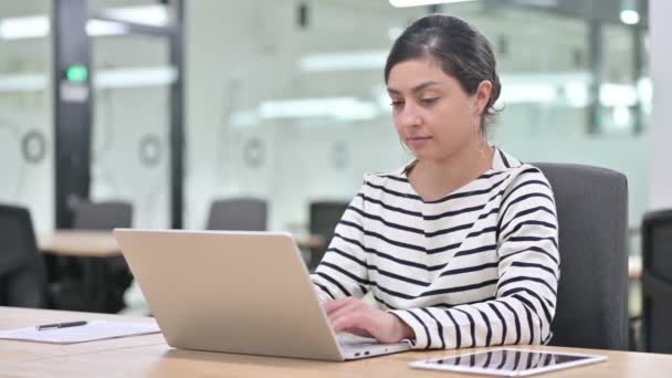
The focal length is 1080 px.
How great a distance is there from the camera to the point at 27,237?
4211 mm

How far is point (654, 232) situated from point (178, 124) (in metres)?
5.18

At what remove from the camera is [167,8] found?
757 cm

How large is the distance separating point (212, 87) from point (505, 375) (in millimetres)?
6432

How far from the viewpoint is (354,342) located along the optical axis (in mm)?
1719

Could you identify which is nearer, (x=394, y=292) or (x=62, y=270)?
(x=394, y=292)

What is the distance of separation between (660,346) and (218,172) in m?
5.13

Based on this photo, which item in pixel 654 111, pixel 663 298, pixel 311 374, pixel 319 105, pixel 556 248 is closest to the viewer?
pixel 311 374

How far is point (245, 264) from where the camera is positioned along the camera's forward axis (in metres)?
1.54

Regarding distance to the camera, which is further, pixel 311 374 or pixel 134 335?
pixel 134 335

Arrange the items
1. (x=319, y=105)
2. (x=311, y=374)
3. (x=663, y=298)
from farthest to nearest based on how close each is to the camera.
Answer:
(x=319, y=105), (x=663, y=298), (x=311, y=374)

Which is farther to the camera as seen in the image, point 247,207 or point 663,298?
point 247,207

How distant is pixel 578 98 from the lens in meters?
5.96

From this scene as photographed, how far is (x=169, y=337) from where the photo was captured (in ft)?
5.75

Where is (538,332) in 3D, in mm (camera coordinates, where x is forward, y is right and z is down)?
(1788, 335, 236)

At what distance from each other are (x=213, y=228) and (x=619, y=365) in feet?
14.6

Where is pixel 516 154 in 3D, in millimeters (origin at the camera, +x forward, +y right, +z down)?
(6207, 1035, -199)

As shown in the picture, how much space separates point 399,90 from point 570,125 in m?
4.13

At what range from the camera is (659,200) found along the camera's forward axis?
4.29 metres

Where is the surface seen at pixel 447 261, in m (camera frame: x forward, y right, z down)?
(2.04, 0.21, 0.14)

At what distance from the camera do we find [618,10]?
18.8ft

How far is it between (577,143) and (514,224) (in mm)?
4122

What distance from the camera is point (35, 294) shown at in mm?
4125
